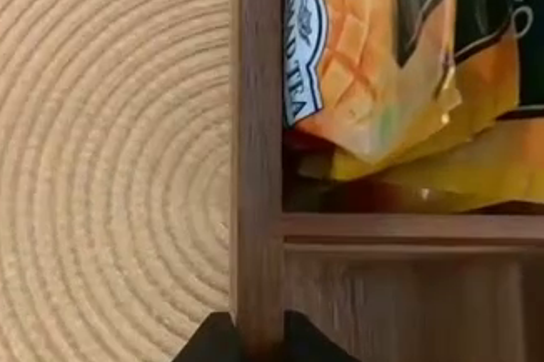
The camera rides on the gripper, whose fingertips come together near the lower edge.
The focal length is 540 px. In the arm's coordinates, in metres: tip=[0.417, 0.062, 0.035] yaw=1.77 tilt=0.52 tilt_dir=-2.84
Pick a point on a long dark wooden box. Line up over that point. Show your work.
Long dark wooden box: at (257, 256)
Where the gripper would land: (259, 341)
Error right in the picture ≈ -0.002 m
Error up in the picture ≈ 0.016 m
Picture right, in the arm's axes = (cos(yaw), sin(yaw)) = (cos(1.77), sin(1.77)) = (-0.198, 0.980)
Picture up, in the arm's axes = (-sin(yaw), cos(yaw)) = (-0.980, -0.198)
Move = error right × picture right + error up × picture up = -0.002 × (-0.198, 0.980) + 0.016 × (-0.980, -0.198) = (-0.015, -0.005) m
New position = tip + move = (0.417, 0.062) + (-0.015, -0.005) = (0.402, 0.057) m
Length of the move = √((-0.015)² + (-0.005)²) = 0.016 m
Already lined up (within 0.02 m)? 0.016 < 0.02, so yes
